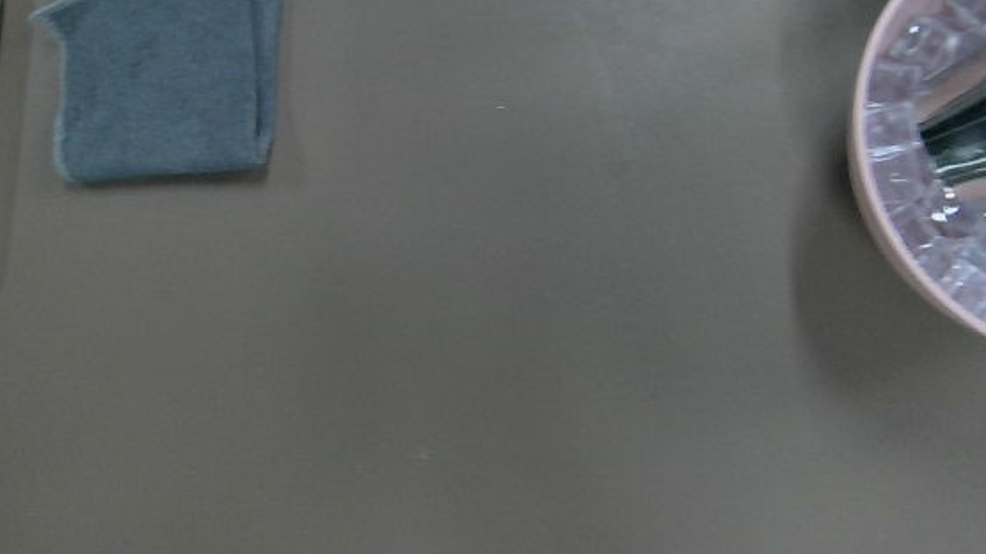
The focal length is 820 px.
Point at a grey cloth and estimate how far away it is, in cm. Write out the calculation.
Location: (171, 45)
Opposite edges: (63, 78), (275, 60)
Size in the image = sqrt((275 - 63)^2 + (78 - 60)^2) = 213 px
Physical size: about 12.8 cm
Distance = focal length * physical size / size in the image = 820 * 12.8 / 213 = 49.3 cm
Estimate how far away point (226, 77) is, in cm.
46.8
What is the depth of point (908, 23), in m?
0.378
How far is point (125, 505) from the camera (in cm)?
44.9
